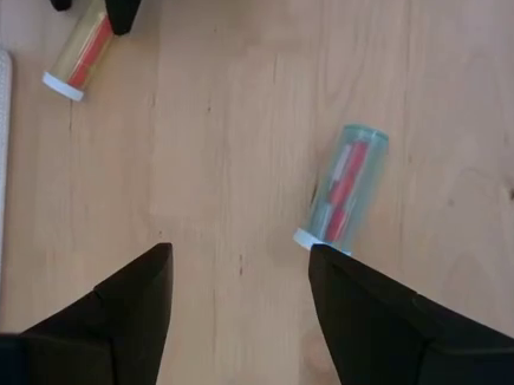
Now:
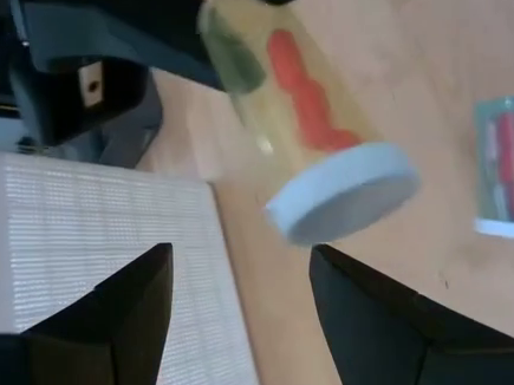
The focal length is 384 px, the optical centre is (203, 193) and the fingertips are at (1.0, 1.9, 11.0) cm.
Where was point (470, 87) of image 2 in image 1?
[345, 103]
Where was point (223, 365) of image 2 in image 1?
out of view
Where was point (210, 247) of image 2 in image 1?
out of view
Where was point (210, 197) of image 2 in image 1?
[9, 76]
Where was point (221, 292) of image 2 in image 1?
out of view
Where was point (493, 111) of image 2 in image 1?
[354, 137]
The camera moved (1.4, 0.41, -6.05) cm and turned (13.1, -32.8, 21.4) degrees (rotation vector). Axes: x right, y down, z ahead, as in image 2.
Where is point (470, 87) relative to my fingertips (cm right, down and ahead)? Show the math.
Match in image 1: (345, 103)
Lens distortion: small
Without the rotation = (345, 103) rotated by (-13.1, 32.8, -21.4) degrees = (627, 55)
Disparity in x = 627 - 470 = 157 px
Pixels from centre = 627 - 203 = 424 px
Depth = (focal length × move right - pixels from centre × move ahead) / disparity = (384 × 1.4 - 424 × (-6.05)) / 157 = (537.6 - (-2565.2)) / 157 = 3102.8 / 157 = 19.8 cm
Right of the camera ≈ 14.0 cm
Down from the camera ≈ -5.5 cm
Offset = (right, down, depth) - fingertips = (14.0, -5.5, 19.8) - (1.0, 1.9, 11.0) = (13.0, -7.4, 8.8) cm
If I closed now, would that point be between the fingertips? no
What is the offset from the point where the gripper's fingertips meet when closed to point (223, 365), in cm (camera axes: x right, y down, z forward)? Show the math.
Match in image 1: out of view, so can't triangulate
Depth by eye ≈ 29.8 cm
Right of the camera = (x - centre x) × depth / focal length = (223 - 203) × 29.8 / 384 = 1.6 cm
Down from the camera = (y - centre y) × depth / focal length = (365 - 193) × 29.8 / 384 = 13.3 cm
Offset = (right, down, depth) - fingertips = (1.6, 13.3, 29.8) - (1.0, 1.9, 11.0) = (0.6, 11.4, 18.8) cm
If I closed now, would that point be between the fingertips? no
